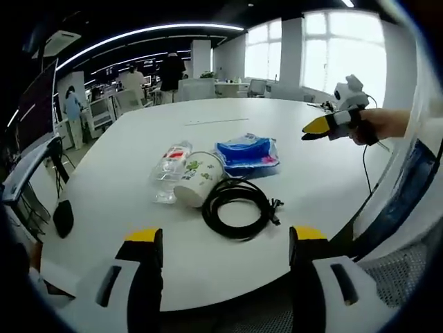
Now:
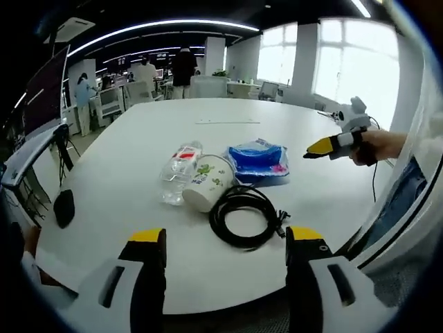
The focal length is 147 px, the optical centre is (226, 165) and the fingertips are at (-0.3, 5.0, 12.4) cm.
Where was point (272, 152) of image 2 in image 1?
[260, 144]
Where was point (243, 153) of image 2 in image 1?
[231, 147]
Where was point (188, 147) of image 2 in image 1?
[178, 147]
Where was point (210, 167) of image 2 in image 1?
[198, 163]
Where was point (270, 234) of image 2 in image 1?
[264, 223]
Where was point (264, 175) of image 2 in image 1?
[254, 167]
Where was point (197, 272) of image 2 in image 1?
[194, 267]
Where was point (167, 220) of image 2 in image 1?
[161, 219]
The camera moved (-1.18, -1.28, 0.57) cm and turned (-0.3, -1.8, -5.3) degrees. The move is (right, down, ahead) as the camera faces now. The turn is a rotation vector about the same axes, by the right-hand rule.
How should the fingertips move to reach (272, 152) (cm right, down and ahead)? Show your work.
Same point in image 1: (260, 144)
Lens distortion: small
Without the rotation = (260, 144) rotated by (0.3, 1.8, 5.3) degrees = (267, 147)
Parallax in x = 267 − 272 = -5 px, too small to triangulate
Depth by eye ≈ 32.6 cm
Right of the camera ≈ 10.7 cm
Down from the camera ≈ -2.9 cm
Offset = (right, down, depth) − fingertips = (10.7, -2.9, 32.6) − (-0.3, 5.0, 12.4) = (11.0, -7.9, 20.2) cm
Would closing now pinch that exact spot? no
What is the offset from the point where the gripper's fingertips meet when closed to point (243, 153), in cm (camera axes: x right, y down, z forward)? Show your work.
Same point in image 1: (231, 147)
Lens distortion: small
Without the rotation = (231, 147) rotated by (0.3, 1.8, 5.3) degrees = (237, 147)
Parallax in x = 237 − 243 = -6 px, too small to triangulate
Depth by eye ≈ 31.6 cm
Right of the camera = (x − centre x) × depth / focal length = (243 − 226) × 31.6 / 147 = 3.7 cm
Down from the camera = (y − centre y) × depth / focal length = (153 − 165) × 31.6 / 147 = -2.6 cm
Offset = (right, down, depth) − fingertips = (3.7, -2.6, 31.6) − (-0.3, 5.0, 12.4) = (4.0, -7.6, 19.2) cm
Would closing now pinch that exact spot? no
